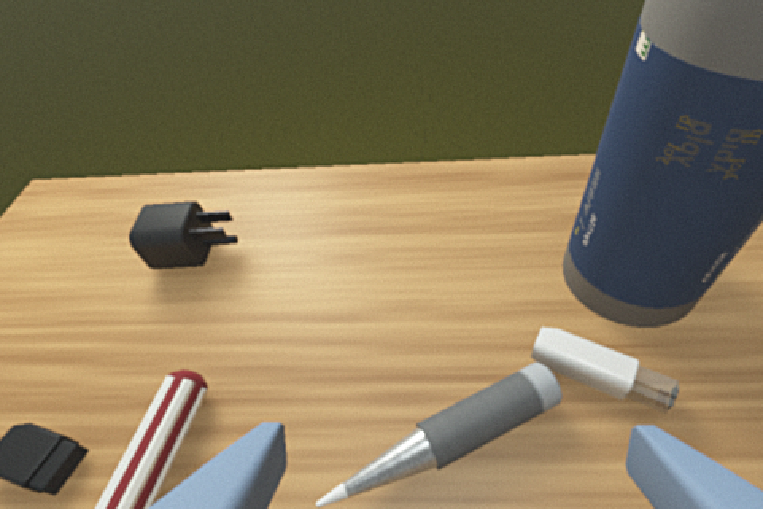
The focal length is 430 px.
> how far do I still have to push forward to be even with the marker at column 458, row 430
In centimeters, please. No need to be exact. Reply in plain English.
Counting only the direction the gripper points, the marker at column 458, row 430 is ahead of the jaw tips by 5 cm.
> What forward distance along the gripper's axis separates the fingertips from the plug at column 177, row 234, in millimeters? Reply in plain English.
In the gripper's forward direction, the gap from the tips to the plug at column 177, row 234 measures 125 mm.
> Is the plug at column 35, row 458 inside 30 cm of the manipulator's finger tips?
yes
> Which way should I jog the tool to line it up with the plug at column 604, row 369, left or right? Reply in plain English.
To line up with the plug at column 604, row 369, the gripper must shift right.
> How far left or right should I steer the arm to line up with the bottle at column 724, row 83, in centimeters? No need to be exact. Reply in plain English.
The side offset from the fingertips to the bottle at column 724, row 83 works out to 7 cm to the right.
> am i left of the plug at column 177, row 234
no
